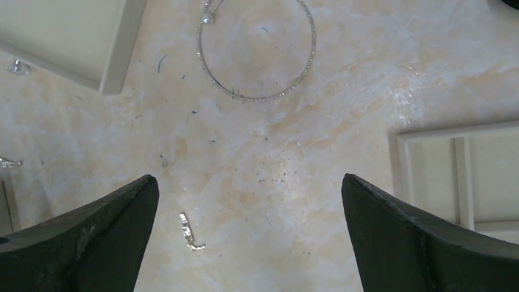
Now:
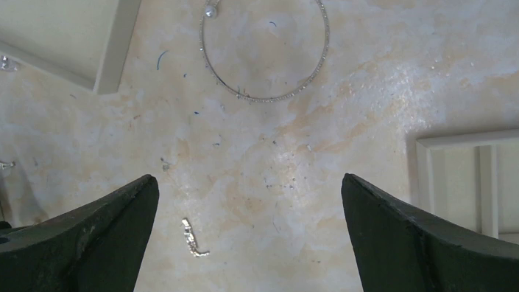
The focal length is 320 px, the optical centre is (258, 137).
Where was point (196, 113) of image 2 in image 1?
[194, 113]
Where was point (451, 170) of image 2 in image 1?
[430, 163]
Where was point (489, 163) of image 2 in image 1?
[463, 155]
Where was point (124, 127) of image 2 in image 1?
[126, 127]
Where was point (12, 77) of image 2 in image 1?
[22, 80]
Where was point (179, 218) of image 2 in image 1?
[176, 213]
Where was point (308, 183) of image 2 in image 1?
[298, 177]
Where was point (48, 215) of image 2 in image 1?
[52, 212]
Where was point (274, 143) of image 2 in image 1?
[266, 140]
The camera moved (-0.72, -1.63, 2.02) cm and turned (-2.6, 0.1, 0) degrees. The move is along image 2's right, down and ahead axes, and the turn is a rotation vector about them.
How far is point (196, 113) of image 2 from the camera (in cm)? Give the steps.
Same point in image 1: (194, 113)
Lens distortion: small
Corrected for the turn = (194, 113) rotated by (2.6, -0.1, 0) degrees = (193, 98)
Shift in y = 98 - 113 = -15 px
Pixels from centre = 98 - 137 = -39 px
Depth = (focal length · move down - pixels from centre · move ahead) / shift = (320 · (-1.63) - (-39) · 2.02) / (-15) = (-521.6 - (-78.78)) / (-15) = -442.82 / (-15) = 29.5 cm
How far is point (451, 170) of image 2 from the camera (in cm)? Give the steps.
Same point in image 1: (430, 163)
Lens distortion: small
Corrected for the turn = (430, 163) rotated by (2.6, -0.1, 0) degrees = (429, 148)
Shift in x = 429 - 451 = -22 px
Pixels from centre = 429 - 258 = 171 px
Depth = (focal length · move right - pixels from centre · move ahead) / shift = (320 · (-0.72) - 171 · 2.02) / (-22) = (-230.4 - 345.42) / (-22) = -575.82 / (-22) = 26.2 cm
